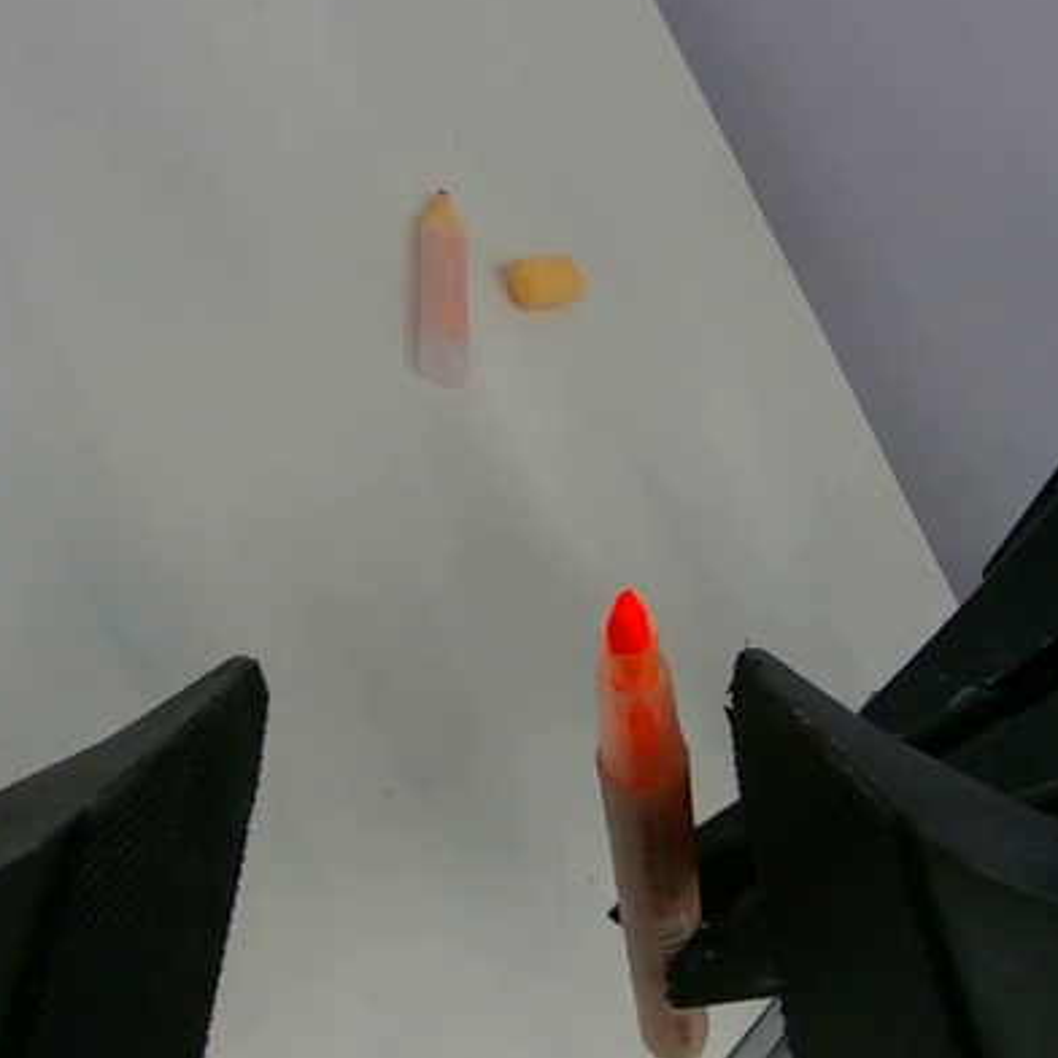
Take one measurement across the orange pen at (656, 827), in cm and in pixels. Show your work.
Actual span ≈ 1.0 cm
Opposite edges: (609, 833), (693, 824)
Span in pixels = √((693 - 609)² + (833 - 824)²) = 84 px
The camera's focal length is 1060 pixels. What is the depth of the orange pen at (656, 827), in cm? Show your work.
Distance from the camera = focal length × actual span / span in pixels = 1060 × 1.0 / 84 = 12.6 cm
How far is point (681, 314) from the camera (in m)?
0.605
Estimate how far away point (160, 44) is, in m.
0.414
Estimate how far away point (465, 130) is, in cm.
52.9
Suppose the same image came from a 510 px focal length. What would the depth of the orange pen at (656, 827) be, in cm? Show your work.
Distance from the camera = focal length × actual span / span in pixels = 510 × 1.0 / 84 = 6.1 cm
